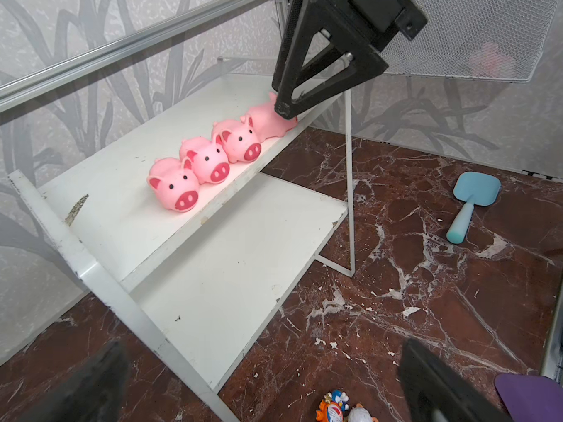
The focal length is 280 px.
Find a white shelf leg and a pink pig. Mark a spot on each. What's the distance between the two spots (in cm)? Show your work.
White shelf leg: at (349, 148), depth ≈ 35.1 cm
Pink pig: at (172, 179), depth ≈ 19.3 cm
Offset in the image plane ≈ 17.7 cm
Depth offset = 35.1 - 19.3 = 15.8 cm
Total distance = √(offset in the image plane² + depth offset²) = √(17.7² + 15.8²) = 23.7 cm
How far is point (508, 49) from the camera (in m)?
0.496
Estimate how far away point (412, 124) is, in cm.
77.2
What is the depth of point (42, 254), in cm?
58.1
